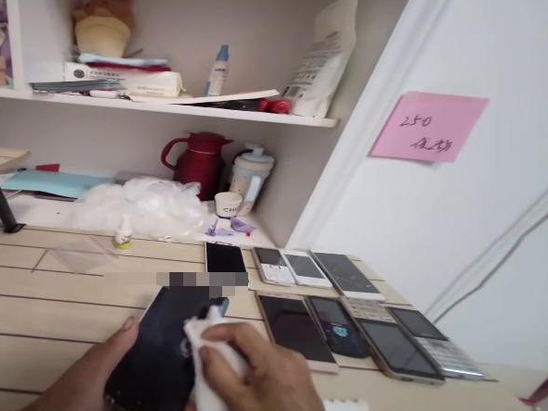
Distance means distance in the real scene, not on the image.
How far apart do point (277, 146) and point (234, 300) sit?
54.4 centimetres

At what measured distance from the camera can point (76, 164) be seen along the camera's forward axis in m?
0.781

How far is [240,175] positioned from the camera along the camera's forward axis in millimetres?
772

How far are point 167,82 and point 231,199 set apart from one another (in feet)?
1.325

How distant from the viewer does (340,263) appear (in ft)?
2.212

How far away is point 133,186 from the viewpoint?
67.6 centimetres

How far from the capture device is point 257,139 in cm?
90.7

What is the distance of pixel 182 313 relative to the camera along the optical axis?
0.299 m

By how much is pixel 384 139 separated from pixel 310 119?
126 mm

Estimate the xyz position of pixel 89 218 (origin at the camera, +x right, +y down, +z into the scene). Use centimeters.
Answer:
(-37.5, 4.4, 54.6)

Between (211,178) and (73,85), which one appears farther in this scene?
(211,178)

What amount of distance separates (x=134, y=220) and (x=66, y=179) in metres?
0.347

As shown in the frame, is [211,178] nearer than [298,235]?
No

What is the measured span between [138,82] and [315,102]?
0.370m

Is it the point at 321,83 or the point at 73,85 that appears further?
the point at 321,83

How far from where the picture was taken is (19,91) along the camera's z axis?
1.178 feet

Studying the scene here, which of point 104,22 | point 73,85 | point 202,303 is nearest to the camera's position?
point 202,303

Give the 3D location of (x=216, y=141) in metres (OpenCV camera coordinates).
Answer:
(-0.140, -0.225, 0.775)

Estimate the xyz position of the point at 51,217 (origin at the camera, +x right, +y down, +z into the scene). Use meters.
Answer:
(-0.498, 0.048, 0.565)

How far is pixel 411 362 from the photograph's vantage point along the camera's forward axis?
0.473 meters

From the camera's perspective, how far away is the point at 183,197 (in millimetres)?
671

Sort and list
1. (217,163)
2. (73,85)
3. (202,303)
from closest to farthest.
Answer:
(202,303) < (73,85) < (217,163)

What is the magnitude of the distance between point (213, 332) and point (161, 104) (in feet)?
1.413
